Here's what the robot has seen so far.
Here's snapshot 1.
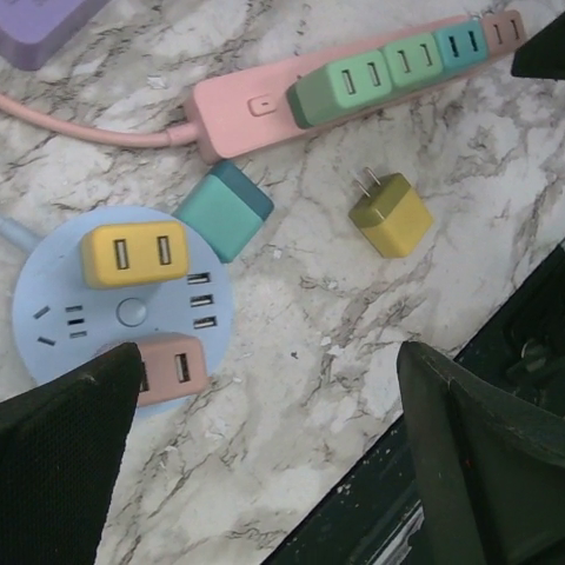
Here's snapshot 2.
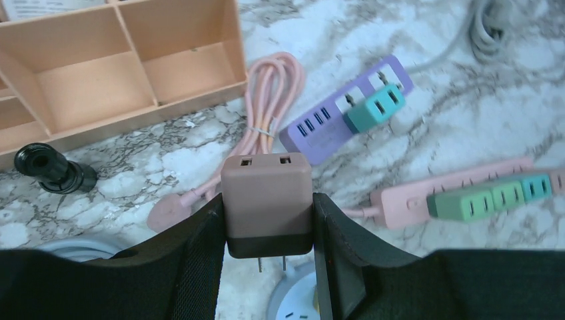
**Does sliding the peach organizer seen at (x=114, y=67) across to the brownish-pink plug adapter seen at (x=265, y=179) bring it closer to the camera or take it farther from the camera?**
closer

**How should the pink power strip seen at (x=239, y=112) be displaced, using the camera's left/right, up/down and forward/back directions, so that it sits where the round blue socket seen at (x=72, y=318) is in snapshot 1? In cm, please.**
7.5 centimetres to the left / 11.3 centimetres down / 4.3 centimetres back

